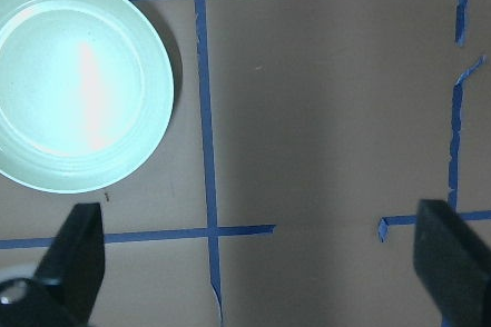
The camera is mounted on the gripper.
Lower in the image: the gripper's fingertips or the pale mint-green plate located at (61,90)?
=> The gripper's fingertips are lower in the image.
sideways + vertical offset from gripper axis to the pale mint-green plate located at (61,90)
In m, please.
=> Move the gripper 0.165 metres left and 0.029 metres down.
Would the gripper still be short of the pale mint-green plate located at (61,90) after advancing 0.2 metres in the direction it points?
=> yes
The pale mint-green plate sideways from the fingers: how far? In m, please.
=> Around 0.165 metres left.
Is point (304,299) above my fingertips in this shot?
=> No.
